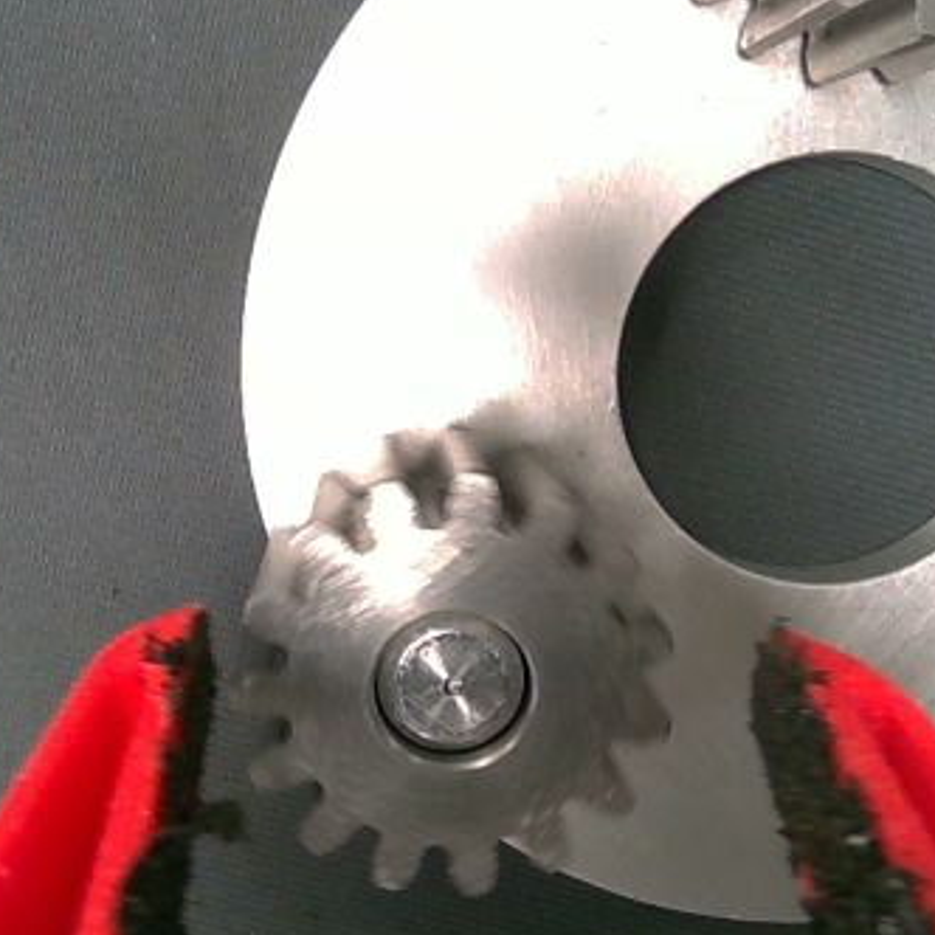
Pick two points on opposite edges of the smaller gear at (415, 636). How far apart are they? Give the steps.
Real span ≈ 3.5 cm
Edges: (314, 510), (562, 820)
Span in pixels = √((562 - 314)² + (820 - 510)²) = 397 px
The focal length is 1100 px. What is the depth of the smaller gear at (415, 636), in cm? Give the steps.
Distance = focal length × real span / span in pixels = 1100 × 3.5 / 397 = 9.7 cm
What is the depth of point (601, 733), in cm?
9.5
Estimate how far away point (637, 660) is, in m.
0.10
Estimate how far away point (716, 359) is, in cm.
13.3
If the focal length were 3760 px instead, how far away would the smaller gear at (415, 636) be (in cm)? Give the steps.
Distance = focal length × real span / span in pixels = 3760 × 3.5 / 397 = 33.1 cm
